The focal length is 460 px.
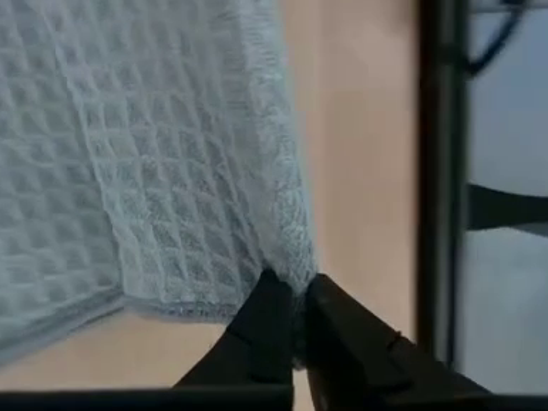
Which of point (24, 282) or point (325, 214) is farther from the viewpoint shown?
point (325, 214)

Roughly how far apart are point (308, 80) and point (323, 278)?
0.325ft

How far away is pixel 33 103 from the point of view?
0.127 m

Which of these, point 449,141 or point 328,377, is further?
point 449,141

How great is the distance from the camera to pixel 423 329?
22.5 centimetres

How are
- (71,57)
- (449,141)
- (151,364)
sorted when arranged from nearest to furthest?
(71,57) → (151,364) → (449,141)

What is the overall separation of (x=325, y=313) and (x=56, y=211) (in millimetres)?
92

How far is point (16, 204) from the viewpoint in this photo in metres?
0.130

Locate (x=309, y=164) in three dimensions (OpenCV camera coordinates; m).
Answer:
(0.014, -0.016, 0.181)

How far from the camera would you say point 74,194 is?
0.436 feet

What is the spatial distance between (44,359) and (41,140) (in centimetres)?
7.1

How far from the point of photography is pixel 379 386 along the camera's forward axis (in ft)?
0.186

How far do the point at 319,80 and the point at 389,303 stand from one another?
0.106 m

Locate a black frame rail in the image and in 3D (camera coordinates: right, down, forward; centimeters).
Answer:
(441, 165), at (7.4, -1.8, 20.7)

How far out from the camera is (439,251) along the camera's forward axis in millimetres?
216

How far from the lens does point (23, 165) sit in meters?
0.129

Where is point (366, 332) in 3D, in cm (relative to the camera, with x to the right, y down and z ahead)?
(1.4, 2.0, 7.2)

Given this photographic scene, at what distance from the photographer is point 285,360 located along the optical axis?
0.063m
